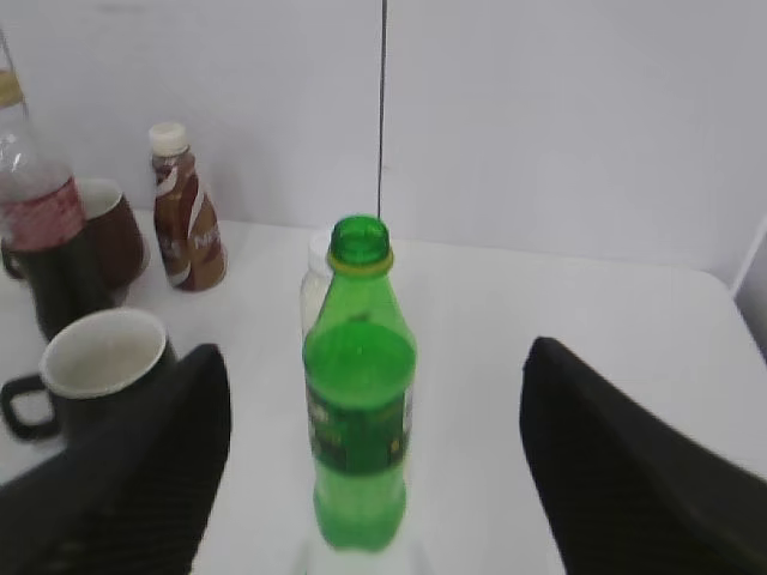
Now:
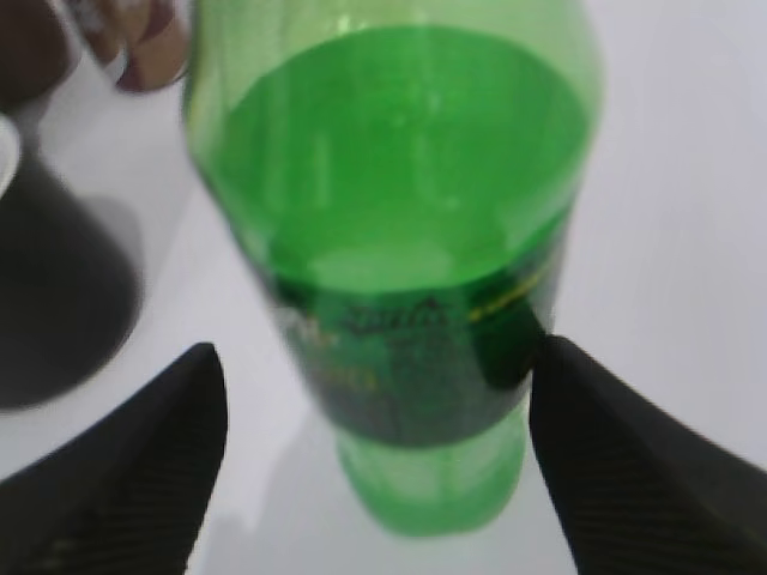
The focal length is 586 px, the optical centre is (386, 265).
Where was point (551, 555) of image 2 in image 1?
[410, 551]
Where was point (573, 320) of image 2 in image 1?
[432, 440]
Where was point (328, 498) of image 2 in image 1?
[299, 524]
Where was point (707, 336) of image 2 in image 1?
[497, 451]
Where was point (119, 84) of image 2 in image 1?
[178, 286]
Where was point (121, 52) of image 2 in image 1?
[186, 269]
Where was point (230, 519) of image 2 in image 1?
[245, 533]
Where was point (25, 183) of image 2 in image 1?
[165, 348]
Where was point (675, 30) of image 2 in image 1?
[503, 287]
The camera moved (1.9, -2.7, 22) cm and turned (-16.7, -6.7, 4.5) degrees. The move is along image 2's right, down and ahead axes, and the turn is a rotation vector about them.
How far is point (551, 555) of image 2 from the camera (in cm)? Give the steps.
In image 1: (410, 551)
Lens distortion: small
With the camera's turn undone = (410, 551) rotated by (16.7, 6.7, -4.5) degrees = (489, 358)
Disparity in y = 358 - 555 = -197 px
Pixels from centre = 358 - 265 = 93 px
Depth = (focal length * move down - pixels from centre * move ahead) / disparity = (586 * (-2.7) - 93 * 22) / (-197) = (-1582.2 - 2046) / (-197) = -3628.2 / (-197) = 18.4 cm
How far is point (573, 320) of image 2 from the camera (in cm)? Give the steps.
In image 1: (432, 440)
Lens distortion: small
With the camera's turn undone = (432, 440) rotated by (16.7, 6.7, -4.5) degrees = (506, 259)
Disparity in x = 506 - 573 = -67 px
Pixels from centre = 506 - 386 = 120 px
Depth = (focal length * move right - pixels from centre * move ahead) / disparity = (586 * 1.9 - 120 * 22) / (-67) = (1113.4 - 2640) / (-67) = -1526.6 / (-67) = 22.8 cm
